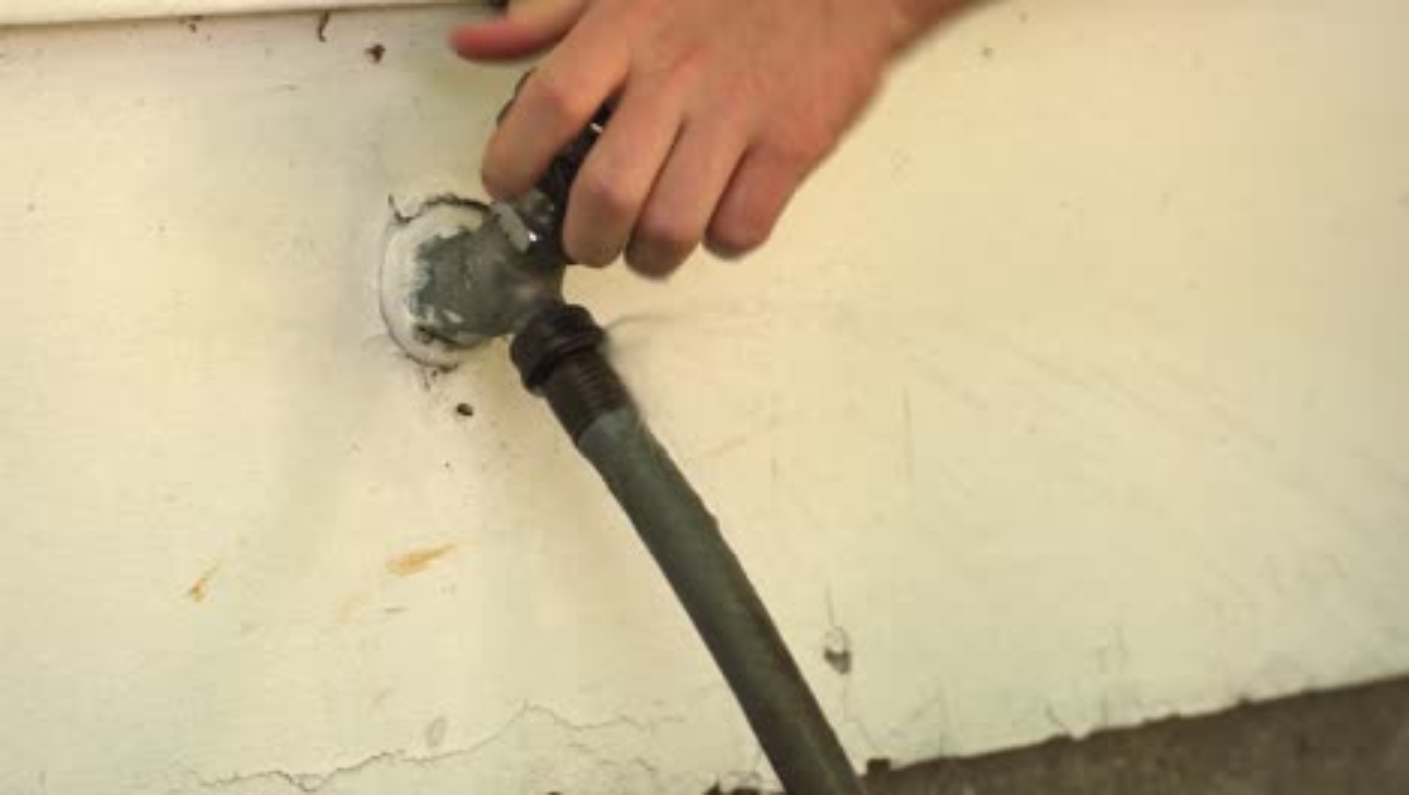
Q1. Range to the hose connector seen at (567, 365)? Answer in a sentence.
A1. The estimated depth of the hose connector seen at (567, 365) from the camera is 29.3 inches.

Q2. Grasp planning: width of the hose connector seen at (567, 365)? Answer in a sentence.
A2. The hose connector seen at (567, 365) measures 1.2 inches across.

